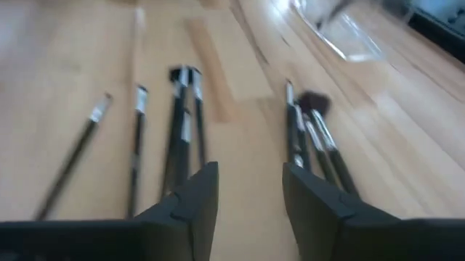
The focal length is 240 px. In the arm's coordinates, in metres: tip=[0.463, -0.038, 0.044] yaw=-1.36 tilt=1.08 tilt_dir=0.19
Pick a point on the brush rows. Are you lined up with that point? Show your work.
Brush rows: at (182, 130)
Where the gripper would land, going straight down: (243, 220)
Offset right in the picture: about -0.048 m
Offset up in the picture: about 0.072 m
Picture right, in the arm's axes = (cos(yaw), sin(yaw)) = (cos(-1.36), sin(-1.36)) = (0.209, -0.978)
Picture up, in the arm's axes = (-sin(yaw), cos(yaw)) = (0.978, 0.209)
Move = offset right * picture right + offset up * picture up = -0.048 * (0.209, -0.978) + 0.072 * (0.978, 0.209) = (0.060, 0.062) m
New position = tip + move = (0.463, -0.038) + (0.060, 0.062) = (0.523, 0.024) m
Distance to move = sqrt(0.060^2 + 0.062^2) = 0.086 m
Lined up (within 0.02 m)? 0.086 >= 0.02, so no
